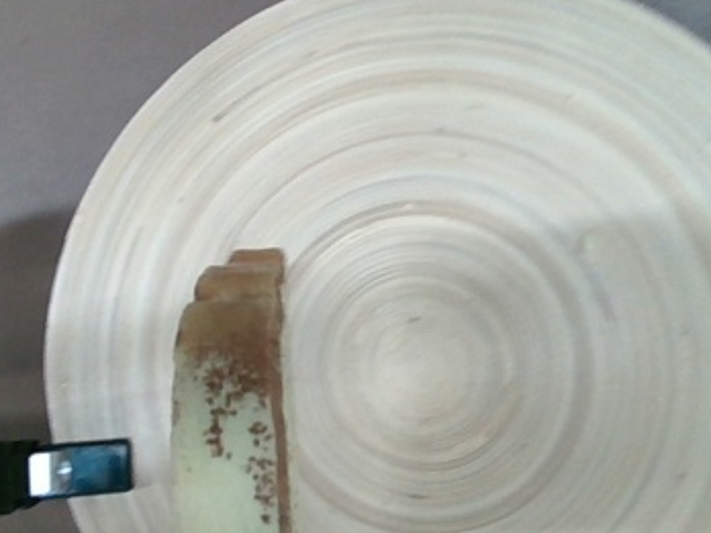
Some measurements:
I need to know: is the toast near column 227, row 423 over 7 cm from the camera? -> yes
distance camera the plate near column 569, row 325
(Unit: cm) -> 29.8 cm
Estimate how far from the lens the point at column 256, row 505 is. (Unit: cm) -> 11.2 cm
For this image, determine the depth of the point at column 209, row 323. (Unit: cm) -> 11.6 cm
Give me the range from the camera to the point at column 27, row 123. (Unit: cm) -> 36.3 cm
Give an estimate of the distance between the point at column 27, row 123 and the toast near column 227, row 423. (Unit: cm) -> 30.0 cm
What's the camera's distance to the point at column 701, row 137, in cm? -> 27.6 cm
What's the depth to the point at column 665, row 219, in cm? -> 28.4 cm
